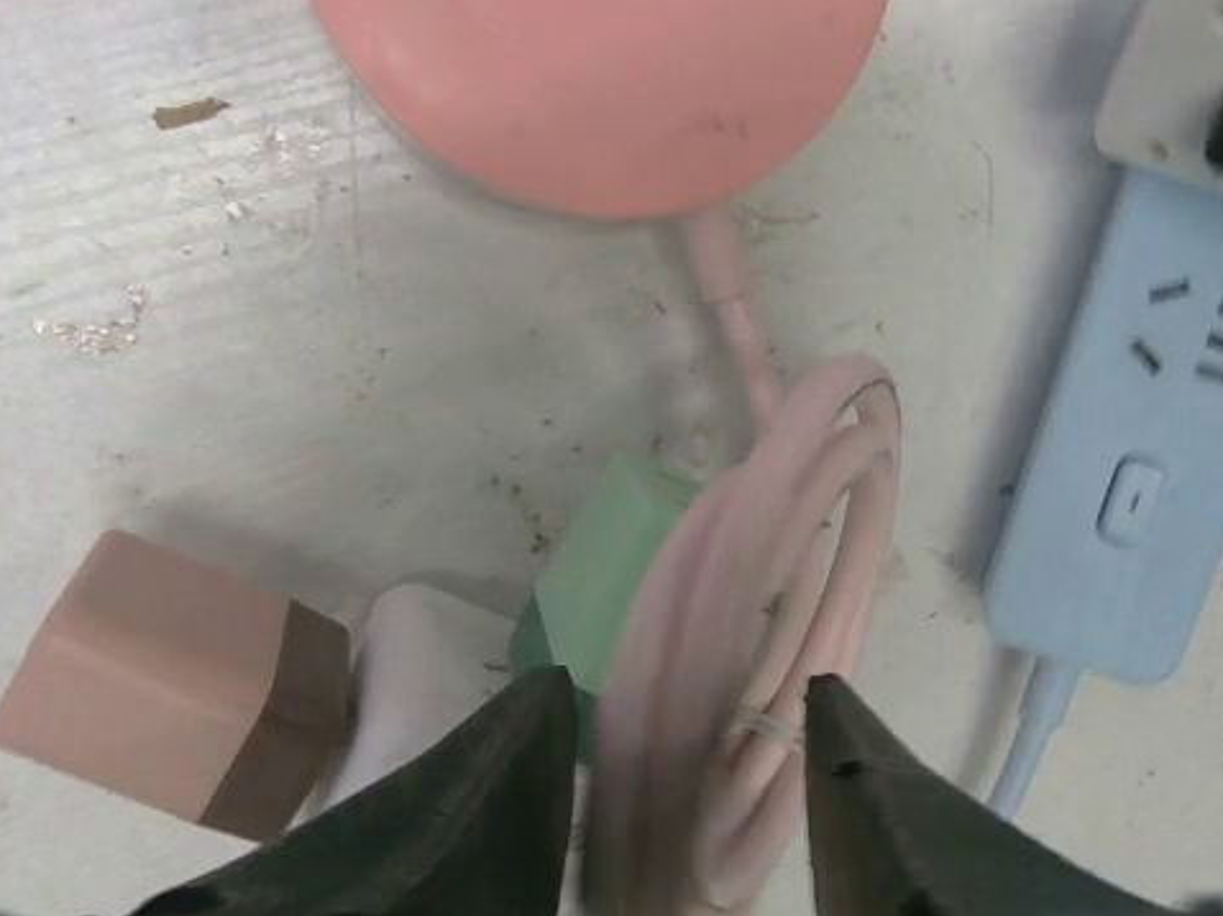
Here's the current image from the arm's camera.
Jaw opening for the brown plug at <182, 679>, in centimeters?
5.0
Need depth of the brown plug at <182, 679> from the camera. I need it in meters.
0.178
